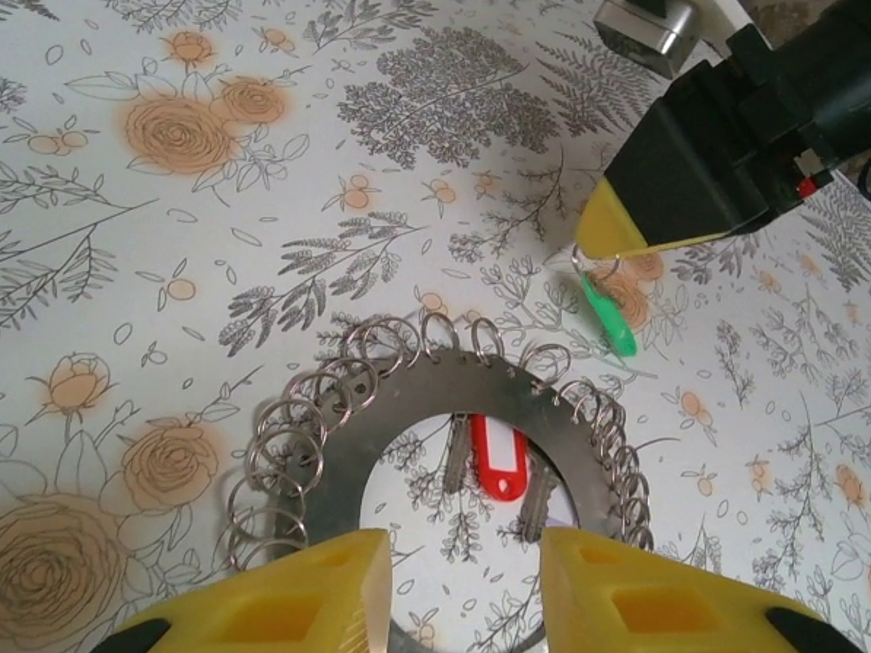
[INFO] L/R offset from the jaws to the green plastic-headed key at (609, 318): 7.2 centimeters right.
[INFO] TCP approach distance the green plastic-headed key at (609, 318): 18.5 centimeters.
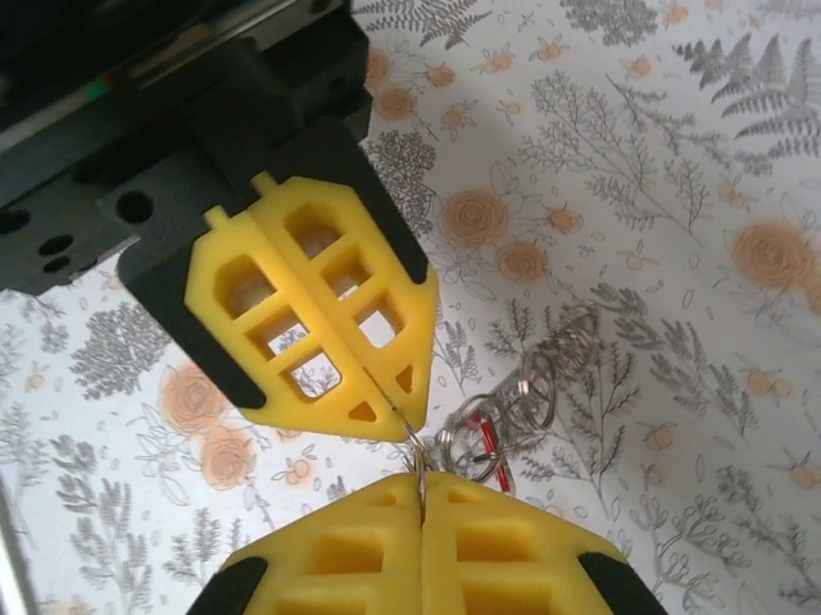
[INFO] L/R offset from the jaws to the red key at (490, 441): 4.0 centimeters right.
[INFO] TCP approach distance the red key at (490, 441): 13.7 centimeters.
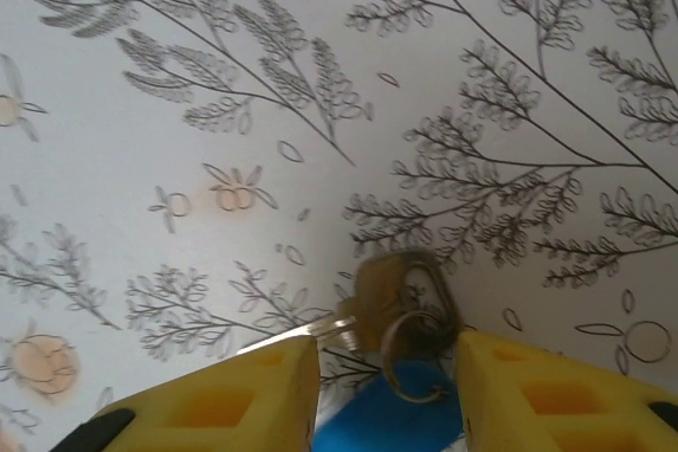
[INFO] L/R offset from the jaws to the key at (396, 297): 0.2 centimeters right.
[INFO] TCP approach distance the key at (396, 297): 1.2 centimeters.
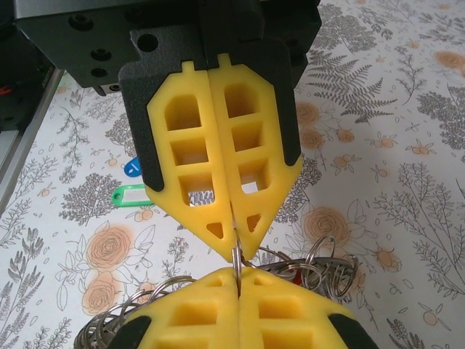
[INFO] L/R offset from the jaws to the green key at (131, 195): 10.2 centimeters left.
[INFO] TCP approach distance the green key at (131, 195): 17.7 centimeters.
